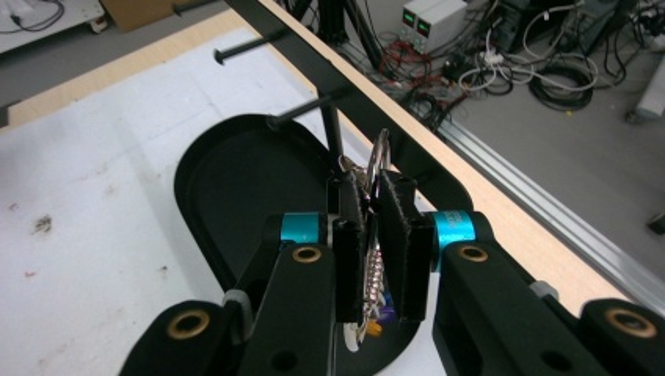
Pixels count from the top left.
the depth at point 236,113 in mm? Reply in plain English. 432 mm or so.
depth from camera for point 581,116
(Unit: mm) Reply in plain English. Close to 1191 mm.
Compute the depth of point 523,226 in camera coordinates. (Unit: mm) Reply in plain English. Its depth is about 348 mm.
